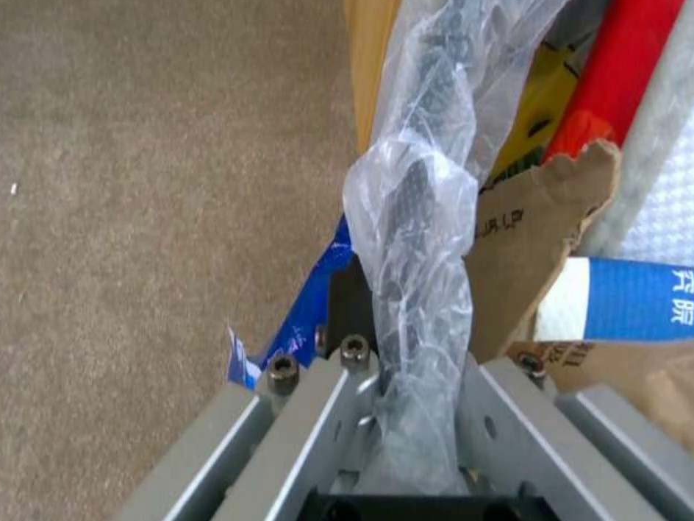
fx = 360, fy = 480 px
Of the spot at column 237, row 60 and the spot at column 123, row 487, the one sitting further away is the spot at column 237, row 60.
The depth at the spot at column 287, row 140 is 52 centimetres.
Of the pair the spot at column 230, row 92 and the spot at column 259, row 344, the one farther out is the spot at column 230, row 92.
The distance between the lens and the spot at column 84, row 196 is 46 centimetres.
Looking through the camera, the spot at column 81, row 298 is about 42 centimetres away.
